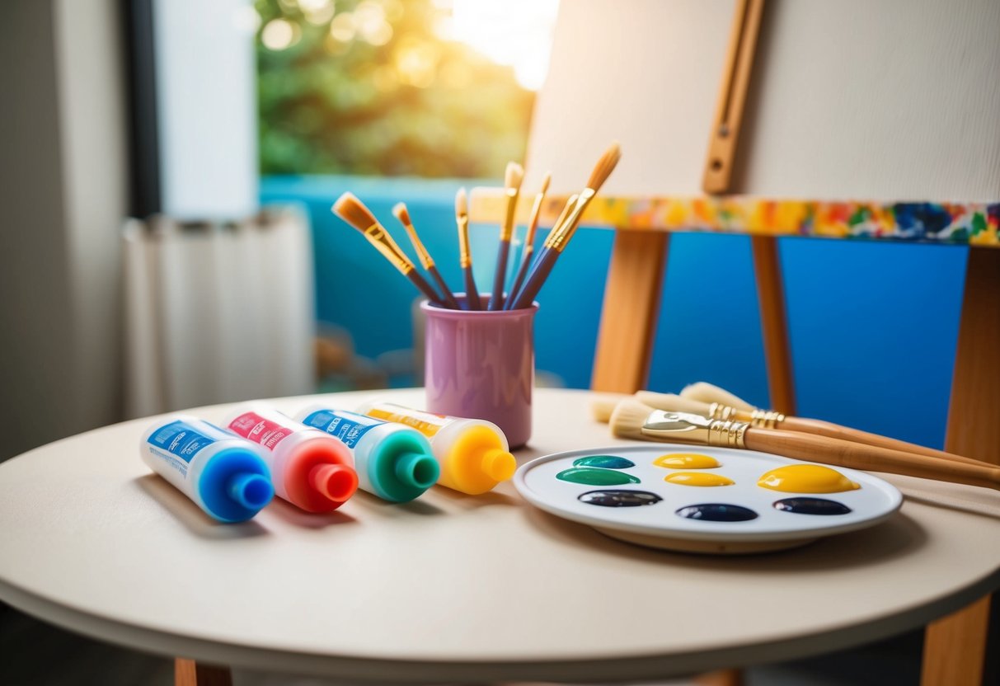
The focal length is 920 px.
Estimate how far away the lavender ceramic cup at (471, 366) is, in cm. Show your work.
Opposite edges: (509, 311), (510, 449)
Real size across the line of sight ≈ 10.2 cm
Apparent size = √((510 − 509)² + (449 − 311)²) = 138 px
Depth = focal length × real size / apparent size = 920 × 10.2 / 138 = 68.0 cm
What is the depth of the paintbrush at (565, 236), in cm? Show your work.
Opposite edges: (616, 145), (516, 309)
Real size across the line of sight ≈ 14.4 cm
Apparent size = √((616 − 516)² + (309 − 145)²) = 192 px
Depth = focal length × real size / apparent size = 920 × 14.4 / 192 = 69.0 cm
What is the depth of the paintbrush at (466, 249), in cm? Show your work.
Opposite edges: (458, 190), (474, 310)
Real size across the line of sight ≈ 9.6 cm
Apparent size = √((474 − 458)² + (310 − 190)²) = 121 px
Depth = focal length × real size / apparent size = 920 × 9.6 / 121 = 73.0 cm
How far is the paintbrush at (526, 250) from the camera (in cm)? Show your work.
Opposite edges: (548, 173), (509, 309)
Real size across the line of sight ≈ 11.2 cm
Apparent size = √((548 − 509)² + (309 − 173)²) = 141 px
Depth = focal length × real size / apparent size = 920 × 11.2 / 141 = 73.1 cm
